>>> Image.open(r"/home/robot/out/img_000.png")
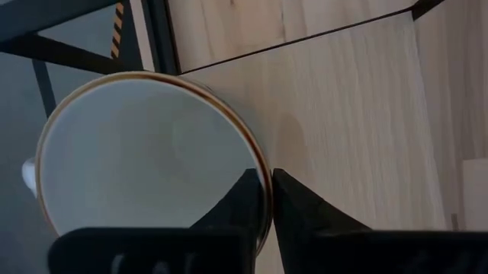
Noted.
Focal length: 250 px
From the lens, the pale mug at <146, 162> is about 13.5cm away.
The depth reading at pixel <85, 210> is 12.1cm.
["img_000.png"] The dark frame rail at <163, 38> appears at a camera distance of 22.7cm.
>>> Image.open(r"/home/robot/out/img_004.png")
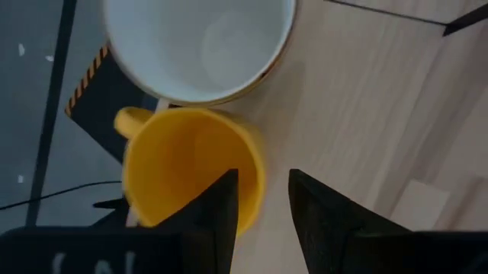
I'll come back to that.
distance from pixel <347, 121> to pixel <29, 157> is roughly 163.8cm
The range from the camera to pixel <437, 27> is 19.3cm.
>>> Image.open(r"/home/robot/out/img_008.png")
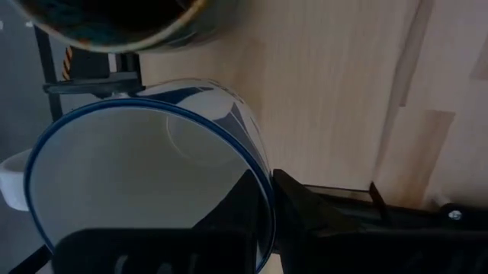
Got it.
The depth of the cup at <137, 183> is 13.4cm.
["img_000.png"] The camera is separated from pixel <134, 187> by 13.4cm.
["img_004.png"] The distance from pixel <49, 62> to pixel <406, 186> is 152.3cm.
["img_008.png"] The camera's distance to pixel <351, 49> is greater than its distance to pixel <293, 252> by 10.1cm.
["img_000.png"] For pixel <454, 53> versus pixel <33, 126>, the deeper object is pixel <33, 126>.
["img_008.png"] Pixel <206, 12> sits 8.5cm from the camera.
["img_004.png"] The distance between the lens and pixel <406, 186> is 25.9cm.
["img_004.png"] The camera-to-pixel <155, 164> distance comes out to 15.8cm.
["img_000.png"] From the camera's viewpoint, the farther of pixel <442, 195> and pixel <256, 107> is pixel <442, 195>.
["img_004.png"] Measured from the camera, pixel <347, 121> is 21.6cm away.
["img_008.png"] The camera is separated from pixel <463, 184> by 23.3cm.
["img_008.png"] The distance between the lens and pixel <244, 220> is 6.2cm.
